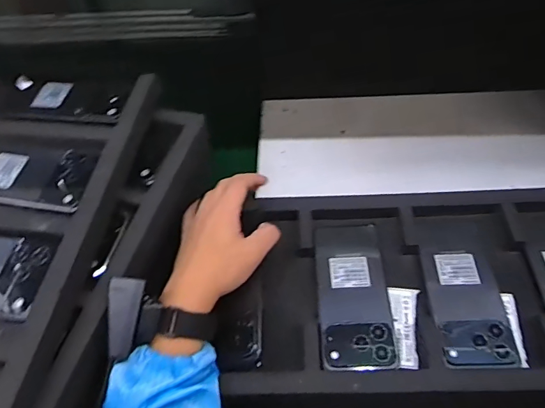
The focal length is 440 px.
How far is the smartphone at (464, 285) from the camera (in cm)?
44.6
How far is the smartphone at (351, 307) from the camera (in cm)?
45.9
